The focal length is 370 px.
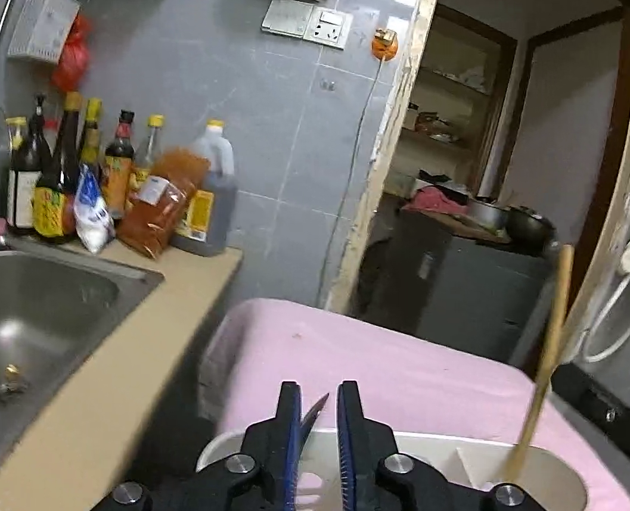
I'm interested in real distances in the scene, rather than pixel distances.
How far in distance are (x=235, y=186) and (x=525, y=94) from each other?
70.25 inches

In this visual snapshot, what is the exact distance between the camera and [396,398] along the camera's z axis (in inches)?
15.05

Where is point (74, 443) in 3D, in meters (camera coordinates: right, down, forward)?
(-0.182, 0.135, 0.203)

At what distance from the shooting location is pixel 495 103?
1786mm

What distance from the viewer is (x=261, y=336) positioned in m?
0.435

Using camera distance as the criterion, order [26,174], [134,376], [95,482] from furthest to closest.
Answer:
1. [26,174]
2. [134,376]
3. [95,482]

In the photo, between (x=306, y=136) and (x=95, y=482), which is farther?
(x=306, y=136)

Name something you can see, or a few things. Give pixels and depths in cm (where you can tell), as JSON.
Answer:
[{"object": "white plastic utensil holder", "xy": [438, 443], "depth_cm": 15.7}, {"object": "wooden handle", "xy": [551, 339]}, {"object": "doorway", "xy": [509, 136], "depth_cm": 172.1}, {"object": "thin metal utensil handle", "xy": [314, 414]}, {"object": "beige counter", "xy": [33, 494], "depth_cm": 14.7}, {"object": "pink cloth", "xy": [372, 357], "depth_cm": 45.0}]

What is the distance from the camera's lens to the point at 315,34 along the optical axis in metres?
0.640

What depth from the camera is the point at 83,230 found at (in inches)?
20.99

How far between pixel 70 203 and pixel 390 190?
1691mm

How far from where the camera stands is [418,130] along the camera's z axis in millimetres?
1932

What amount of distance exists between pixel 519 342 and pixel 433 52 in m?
1.637

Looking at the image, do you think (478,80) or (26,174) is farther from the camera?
(478,80)

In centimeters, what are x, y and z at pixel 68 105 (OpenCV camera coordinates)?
(-41.0, -26.9, 47.9)

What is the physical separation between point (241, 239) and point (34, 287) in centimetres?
42.4

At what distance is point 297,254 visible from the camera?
30.40 inches

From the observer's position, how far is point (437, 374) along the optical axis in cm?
45.0
